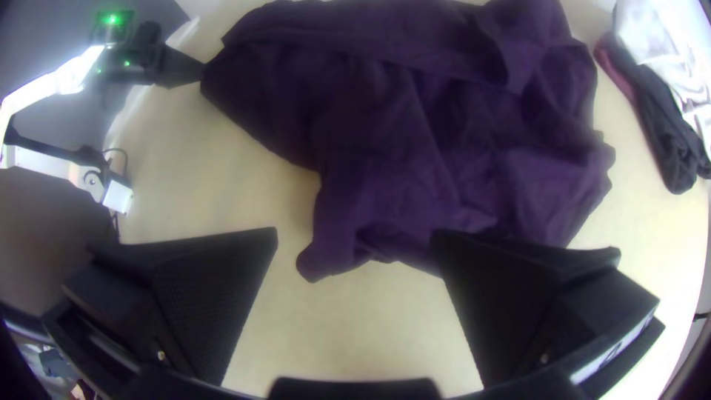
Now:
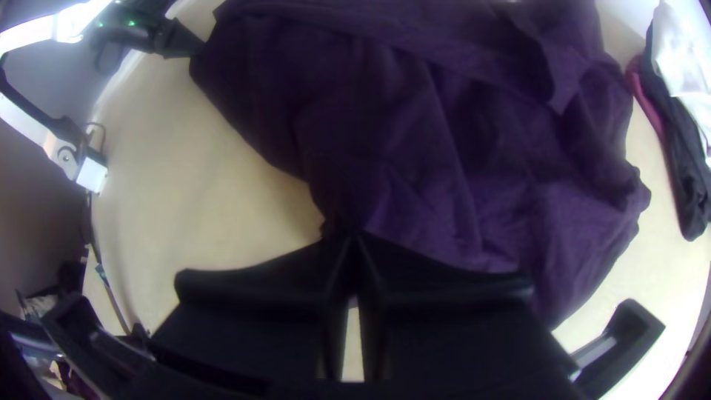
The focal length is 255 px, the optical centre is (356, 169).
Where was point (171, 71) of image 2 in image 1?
[183, 96]
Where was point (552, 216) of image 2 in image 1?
[515, 175]
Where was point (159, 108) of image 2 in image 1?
[179, 129]
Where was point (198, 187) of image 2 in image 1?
[228, 192]
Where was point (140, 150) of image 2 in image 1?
[164, 168]
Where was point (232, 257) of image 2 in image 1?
hidden
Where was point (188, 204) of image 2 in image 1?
[220, 207]
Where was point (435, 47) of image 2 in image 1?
[413, 56]
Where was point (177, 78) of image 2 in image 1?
[191, 102]
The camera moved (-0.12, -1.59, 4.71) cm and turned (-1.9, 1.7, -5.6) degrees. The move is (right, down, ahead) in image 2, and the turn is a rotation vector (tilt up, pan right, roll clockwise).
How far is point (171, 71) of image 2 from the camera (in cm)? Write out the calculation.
Match in image 1: (183, 96)
Lens distortion: too large to triangulate
Depth ≈ 34.7 cm
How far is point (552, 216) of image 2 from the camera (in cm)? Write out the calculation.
Match in image 1: (515, 175)
Lens distortion: too large to triangulate
Depth ≈ 10.4 cm
